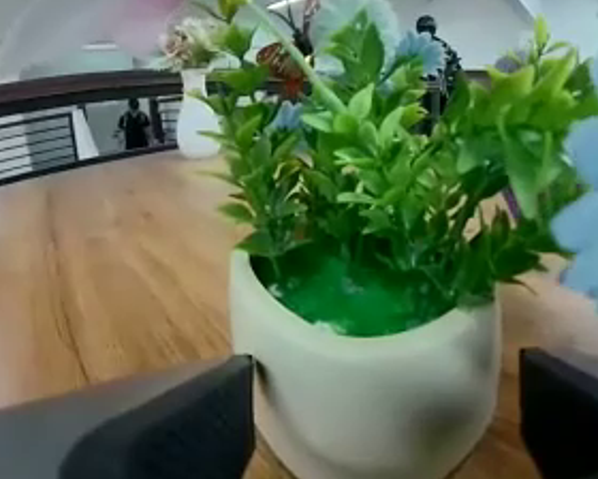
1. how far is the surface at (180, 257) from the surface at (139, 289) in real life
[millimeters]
55
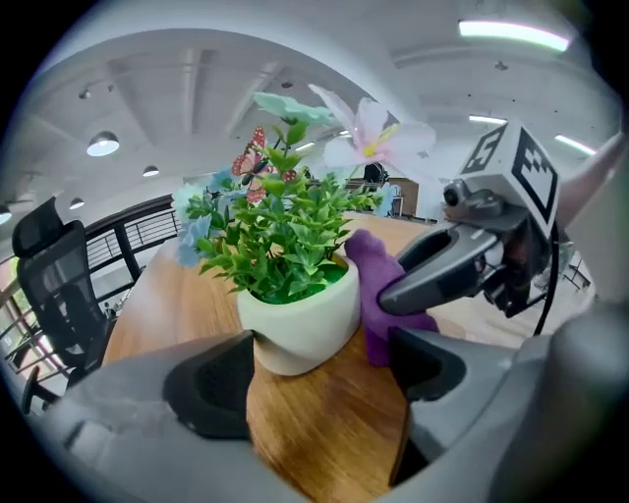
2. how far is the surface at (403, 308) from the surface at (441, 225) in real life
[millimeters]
101
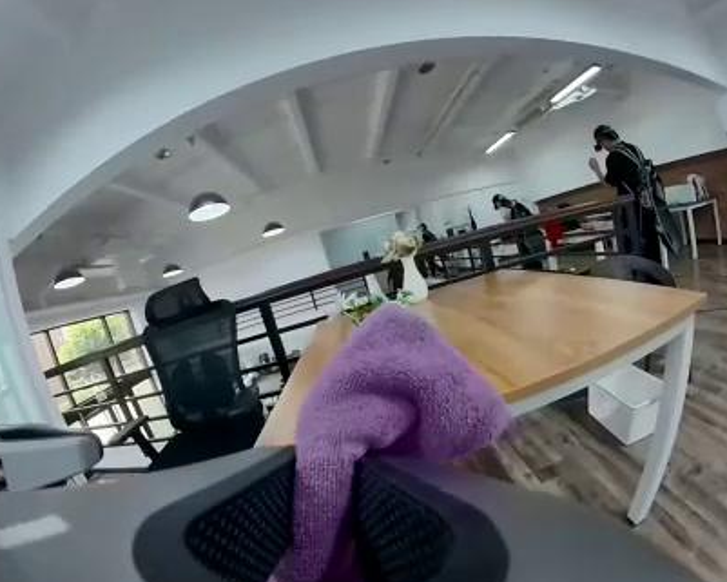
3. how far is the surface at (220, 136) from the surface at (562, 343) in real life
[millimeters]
4770
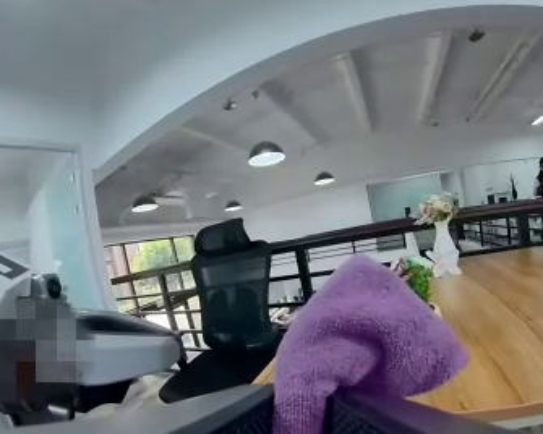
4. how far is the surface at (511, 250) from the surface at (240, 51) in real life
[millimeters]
2004
